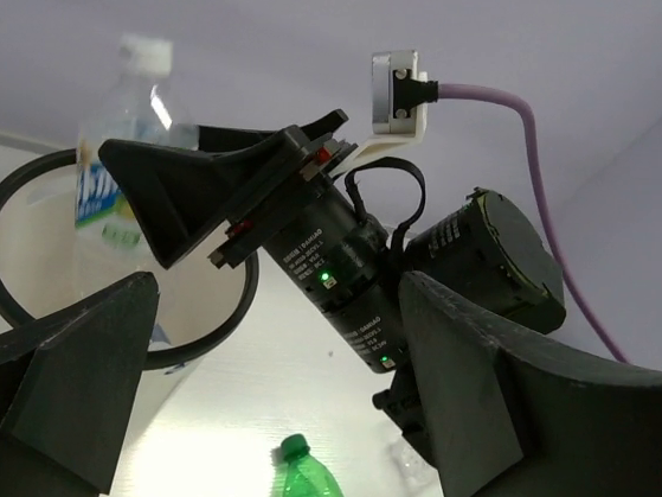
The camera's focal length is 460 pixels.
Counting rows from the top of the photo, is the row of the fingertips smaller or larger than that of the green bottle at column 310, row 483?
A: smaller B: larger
A: smaller
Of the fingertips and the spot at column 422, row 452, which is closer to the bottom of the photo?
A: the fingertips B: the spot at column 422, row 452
B: the spot at column 422, row 452
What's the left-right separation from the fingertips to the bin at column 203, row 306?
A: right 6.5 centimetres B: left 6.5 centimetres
B: left 6.5 centimetres
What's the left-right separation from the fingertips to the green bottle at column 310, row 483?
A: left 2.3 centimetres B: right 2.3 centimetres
B: right 2.3 centimetres
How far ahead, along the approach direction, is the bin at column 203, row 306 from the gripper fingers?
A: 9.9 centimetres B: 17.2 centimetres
A: 9.9 centimetres
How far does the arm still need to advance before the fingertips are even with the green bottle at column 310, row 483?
1.6 centimetres
